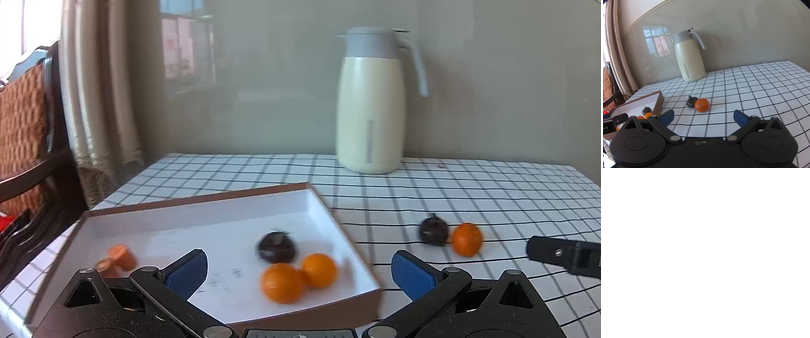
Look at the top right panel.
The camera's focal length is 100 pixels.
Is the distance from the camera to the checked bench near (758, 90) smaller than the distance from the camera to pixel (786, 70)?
Yes.
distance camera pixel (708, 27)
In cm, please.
47.3 cm.
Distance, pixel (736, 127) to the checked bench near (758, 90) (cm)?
16.8 cm.
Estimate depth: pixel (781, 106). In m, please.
0.201 m.
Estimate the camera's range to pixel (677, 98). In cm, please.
39.3 cm.
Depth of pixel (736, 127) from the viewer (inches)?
7.9 in.
